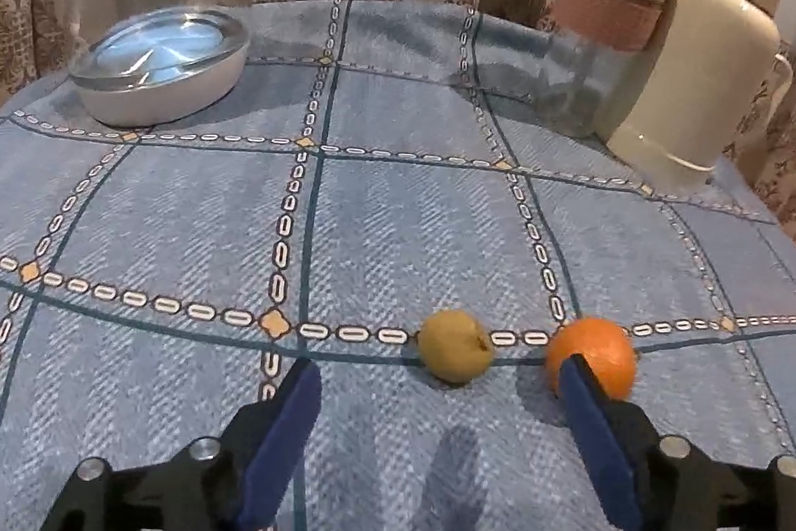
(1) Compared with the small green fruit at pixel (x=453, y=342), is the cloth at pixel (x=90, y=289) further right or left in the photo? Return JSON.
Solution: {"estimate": "left"}
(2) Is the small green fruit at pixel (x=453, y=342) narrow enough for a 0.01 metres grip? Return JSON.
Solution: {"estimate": false}
